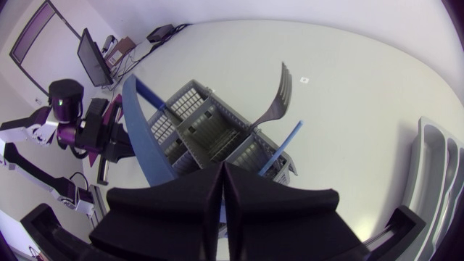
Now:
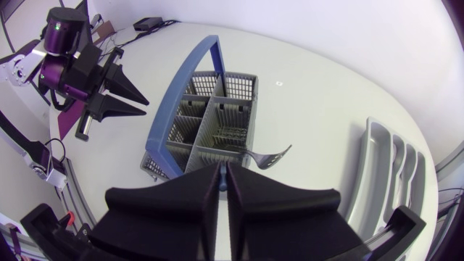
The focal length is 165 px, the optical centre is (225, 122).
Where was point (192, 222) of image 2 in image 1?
on the gripper
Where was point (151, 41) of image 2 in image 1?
[166, 51]
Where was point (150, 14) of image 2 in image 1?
[161, 23]
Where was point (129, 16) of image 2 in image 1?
[142, 29]
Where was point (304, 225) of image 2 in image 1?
on the gripper
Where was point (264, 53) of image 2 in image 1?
[285, 41]
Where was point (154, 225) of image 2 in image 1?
on the gripper
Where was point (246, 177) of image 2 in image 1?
on the gripper
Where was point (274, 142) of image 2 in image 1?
[303, 165]
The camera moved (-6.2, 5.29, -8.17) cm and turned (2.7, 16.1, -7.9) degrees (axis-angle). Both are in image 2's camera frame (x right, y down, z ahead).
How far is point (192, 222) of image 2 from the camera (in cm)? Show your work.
In image 1: it moves with the camera, so can't triangulate
Depth ≈ 3.8 cm
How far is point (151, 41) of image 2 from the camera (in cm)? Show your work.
In image 1: (166, 51)
Lens distortion: too large to triangulate
Depth ≈ 75.0 cm
